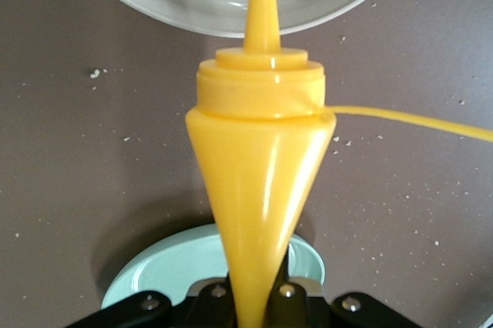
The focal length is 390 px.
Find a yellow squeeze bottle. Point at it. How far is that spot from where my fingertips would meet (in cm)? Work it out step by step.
Where the fingertips would meet: at (264, 263), depth ≈ 16.4 cm
Yellow squeeze bottle: at (260, 124), depth ≈ 10.4 cm
Forward = object depth - fingertip depth = 10.4 - 16.4 = -6.0 cm
Right of the fingertips ≈ 0.3 cm
Down from the fingertips ≈ -5.9 cm
Straight-line distance = √(forward² + right² + down²) = √((-6.0)² + 0.3² + (-5.9)²) = 8.4 cm
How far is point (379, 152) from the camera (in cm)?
32.6
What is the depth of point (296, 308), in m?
0.110
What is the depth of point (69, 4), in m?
0.195
